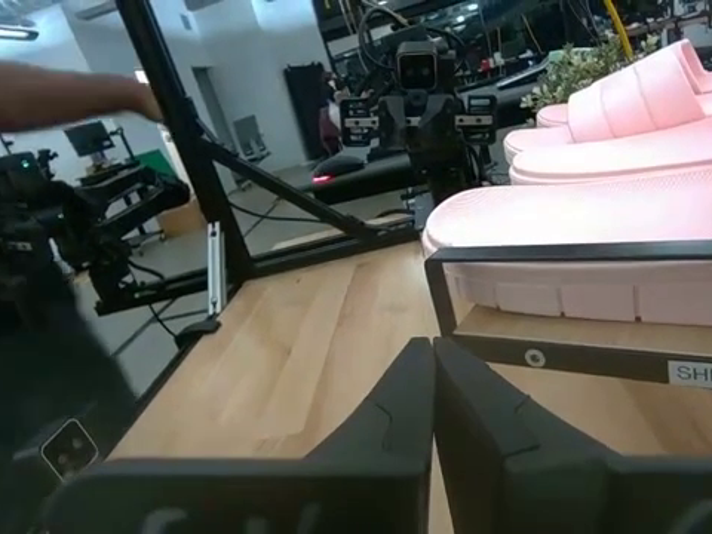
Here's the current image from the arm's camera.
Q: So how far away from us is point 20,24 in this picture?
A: 189.3 inches
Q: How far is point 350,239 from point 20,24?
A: 220.1 inches
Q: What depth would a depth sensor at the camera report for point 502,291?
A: 7.0 inches
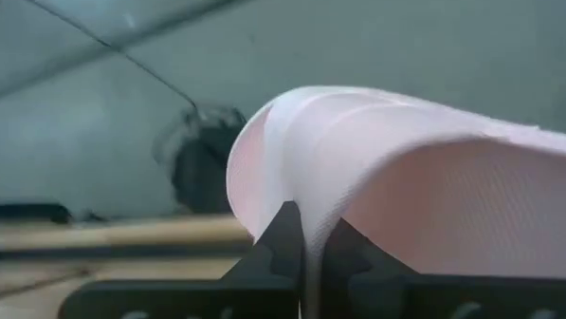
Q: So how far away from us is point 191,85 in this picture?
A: 58.4 inches
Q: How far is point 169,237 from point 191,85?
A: 49.4 inches
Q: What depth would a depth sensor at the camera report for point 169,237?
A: 13.9 inches
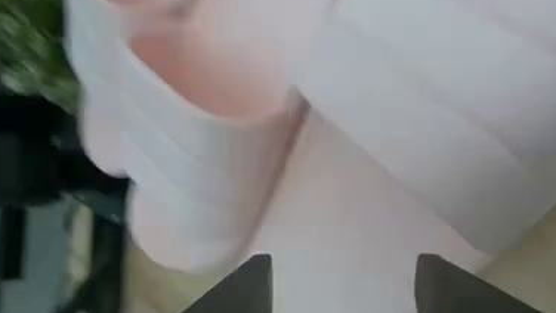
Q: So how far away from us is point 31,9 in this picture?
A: 14.8 inches
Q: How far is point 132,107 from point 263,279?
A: 7.0 inches
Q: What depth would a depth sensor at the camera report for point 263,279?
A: 3.5 inches
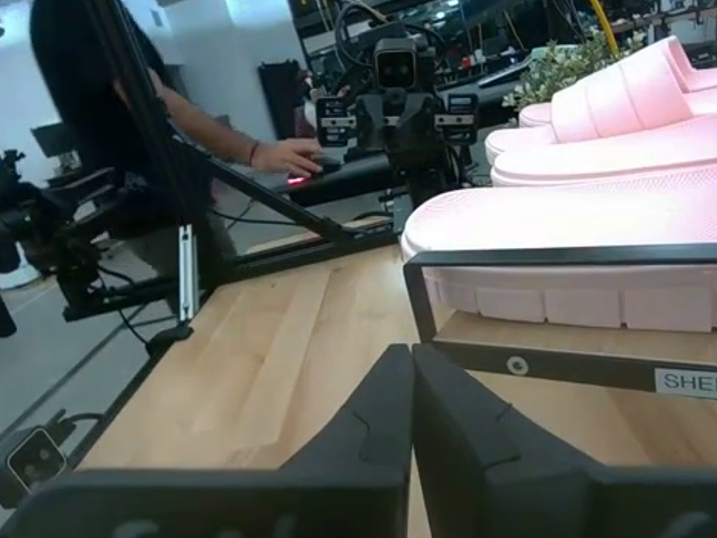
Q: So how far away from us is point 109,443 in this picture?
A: 18.4 inches
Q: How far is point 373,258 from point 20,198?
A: 21.0 inches
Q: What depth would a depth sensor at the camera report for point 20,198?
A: 29.5 inches
